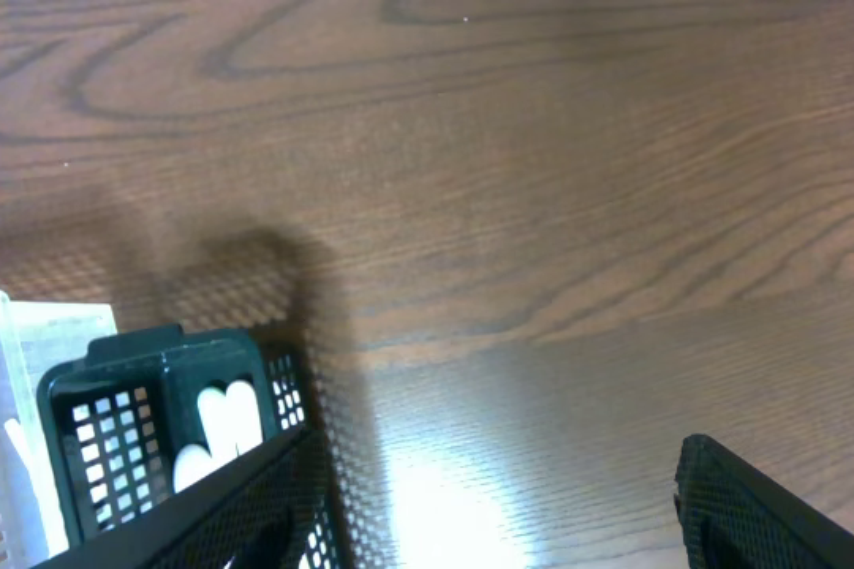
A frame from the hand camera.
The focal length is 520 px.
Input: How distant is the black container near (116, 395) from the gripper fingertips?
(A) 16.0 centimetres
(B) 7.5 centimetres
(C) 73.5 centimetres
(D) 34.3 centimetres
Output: D
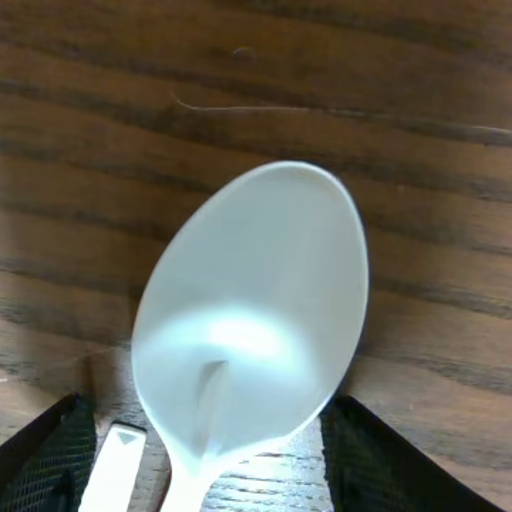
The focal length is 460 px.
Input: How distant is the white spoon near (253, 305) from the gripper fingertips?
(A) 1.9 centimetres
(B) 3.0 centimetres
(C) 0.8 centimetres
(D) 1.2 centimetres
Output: B
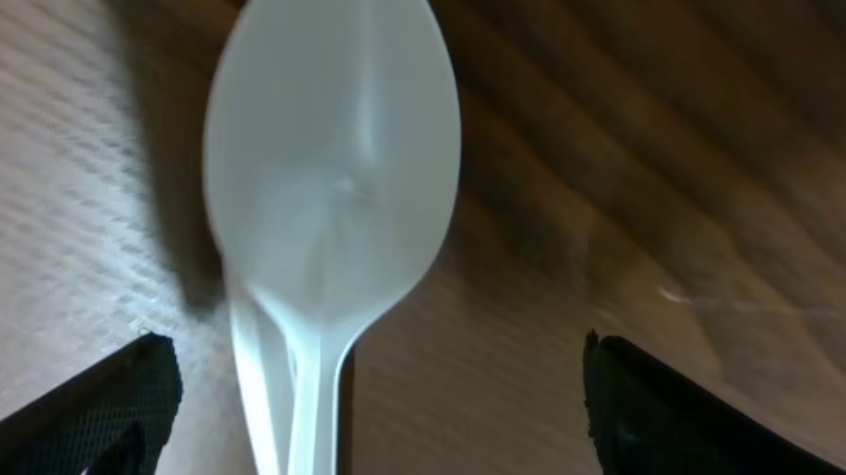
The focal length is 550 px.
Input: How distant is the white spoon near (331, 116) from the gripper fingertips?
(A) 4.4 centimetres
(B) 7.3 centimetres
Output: A
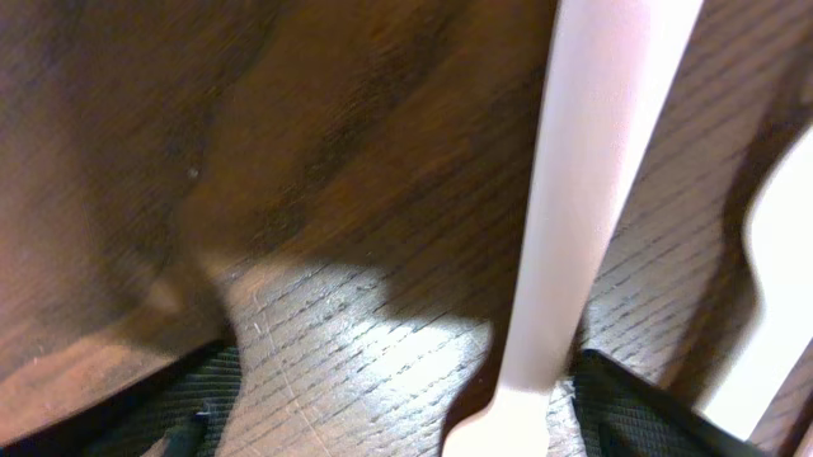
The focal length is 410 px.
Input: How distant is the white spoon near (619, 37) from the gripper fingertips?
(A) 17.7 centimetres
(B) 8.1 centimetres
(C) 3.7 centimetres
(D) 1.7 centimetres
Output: B
